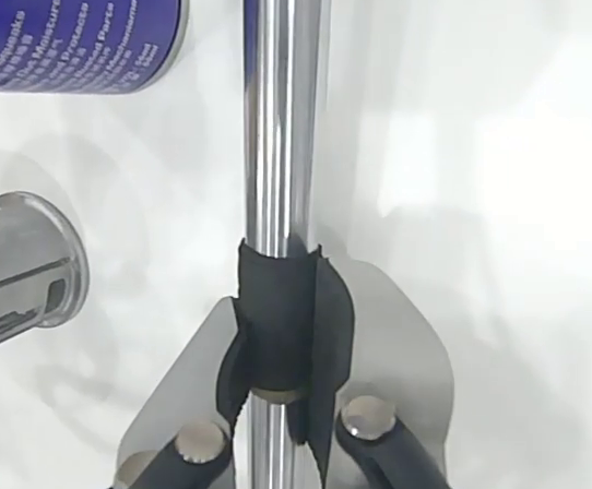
### How far are pixel 547,238 and pixel 316,321 from each other in mm? Format: JSON
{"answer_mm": 56}

### Give the depth of pixel 345,198 relative to the camera. Report lengths in mm. Format: JSON
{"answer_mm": 133}

### Estimate depth: pixel 486,72. Report lengths in mm. Format: JSON
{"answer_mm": 115}

### How much distance lies between pixel 525,70 and pixel 115,87, point to point in mm? Format: JSON
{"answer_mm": 95}

### Between pixel 345,198 and pixel 486,72, how far is it in mm? Format: JSON
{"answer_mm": 43}

### What's the depth of pixel 547,238 in this frame in mm? Format: JSON
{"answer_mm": 119}

### Find the distance between pixel 437,129 and the camera. Report lengths in mm. Format: JSON
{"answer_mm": 122}

